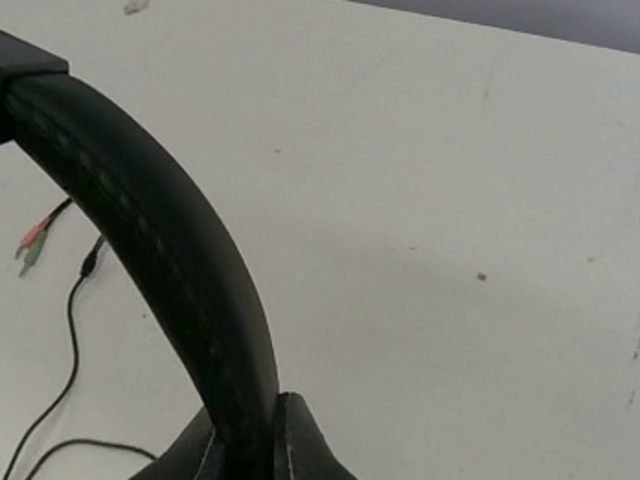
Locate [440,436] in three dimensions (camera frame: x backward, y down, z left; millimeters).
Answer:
(-464, 129, -79)

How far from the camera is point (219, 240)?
112 millimetres

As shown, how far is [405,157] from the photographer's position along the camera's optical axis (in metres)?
0.584

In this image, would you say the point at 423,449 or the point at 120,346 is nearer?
the point at 423,449

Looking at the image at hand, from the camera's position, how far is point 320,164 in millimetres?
602

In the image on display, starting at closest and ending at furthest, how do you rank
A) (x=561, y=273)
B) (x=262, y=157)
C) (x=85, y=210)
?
1. (x=85, y=210)
2. (x=561, y=273)
3. (x=262, y=157)

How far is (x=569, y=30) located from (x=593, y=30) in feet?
0.063

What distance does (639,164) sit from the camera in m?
0.530

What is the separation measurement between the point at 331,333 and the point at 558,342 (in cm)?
15.5

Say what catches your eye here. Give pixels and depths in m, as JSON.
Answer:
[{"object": "padded arched headband", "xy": [170, 247], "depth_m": 0.103}]

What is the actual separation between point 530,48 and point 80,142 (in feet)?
1.839

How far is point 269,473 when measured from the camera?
110 mm

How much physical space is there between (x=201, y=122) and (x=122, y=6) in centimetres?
20.1

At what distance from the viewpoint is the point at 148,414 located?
1.716ft

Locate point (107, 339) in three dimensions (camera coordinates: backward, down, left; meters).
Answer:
(-0.566, 0.080, 0.170)

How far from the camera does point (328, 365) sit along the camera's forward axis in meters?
0.508

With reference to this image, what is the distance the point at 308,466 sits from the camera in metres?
0.107
